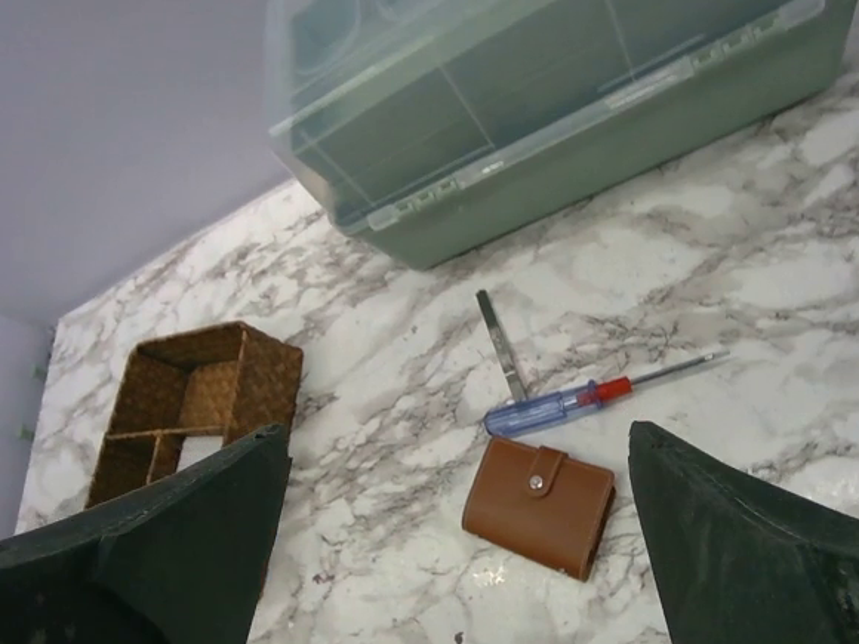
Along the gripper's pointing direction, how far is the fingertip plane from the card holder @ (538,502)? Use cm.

~11.5cm.

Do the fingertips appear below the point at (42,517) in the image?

No.

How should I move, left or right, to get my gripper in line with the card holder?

Right.

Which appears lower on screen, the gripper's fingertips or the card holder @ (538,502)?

The card holder @ (538,502).

